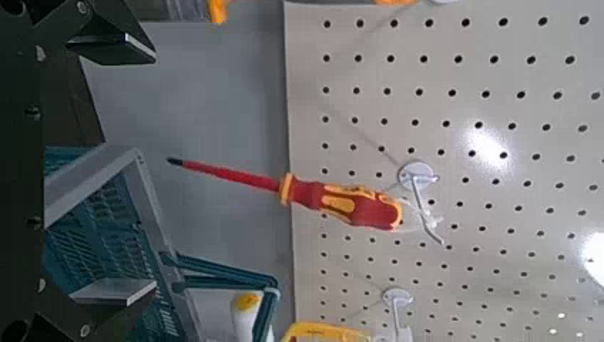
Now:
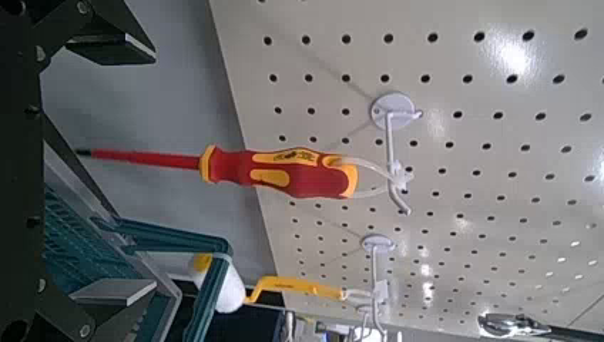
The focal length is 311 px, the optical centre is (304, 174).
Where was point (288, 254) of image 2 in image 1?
[311, 308]
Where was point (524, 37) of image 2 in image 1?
[510, 127]
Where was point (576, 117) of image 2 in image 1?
[552, 185]
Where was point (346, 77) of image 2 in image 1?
[382, 148]
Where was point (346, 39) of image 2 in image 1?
[384, 121]
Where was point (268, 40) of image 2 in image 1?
[326, 119]
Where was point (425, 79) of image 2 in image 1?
[440, 152]
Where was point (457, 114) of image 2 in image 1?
[465, 180]
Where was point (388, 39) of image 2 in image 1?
[414, 123]
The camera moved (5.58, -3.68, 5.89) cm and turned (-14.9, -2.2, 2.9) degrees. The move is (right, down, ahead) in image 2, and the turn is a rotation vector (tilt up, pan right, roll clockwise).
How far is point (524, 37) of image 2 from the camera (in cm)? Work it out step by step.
In image 1: (510, 127)
Lens distortion: small
Without the rotation = (510, 127) rotated by (14.9, 2.2, -2.9) degrees = (541, 24)
Parallax in x = 541 − 524 = 17 px
Pixels from centre = 541 − 304 = 237 px
Depth = (focal length × move right − pixels from centre × move ahead) / parallax = (311 × 5.58 − 237 × 5.89) / 17 = (1735.38 − 1395.93) / 17 = 339.45 / 17 = 20.0 cm
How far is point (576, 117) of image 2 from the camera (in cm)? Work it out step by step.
In image 1: (552, 185)
Lens distortion: small
Without the rotation = (552, 185) rotated by (14.9, 2.2, -2.9) degrees = (579, 88)
Parallax in y = 88 − 117 = -29 px
Pixels from centre = 88 − 174 = -86 px
Depth = (focal length × move down − pixels from centre × move ahead) / parallax = (311 × (-3.68) − (-86) × 5.89) / (-29) = (-1144.48 − (-506.54)) / (-29) = -637.94 / (-29) = 22.0 cm
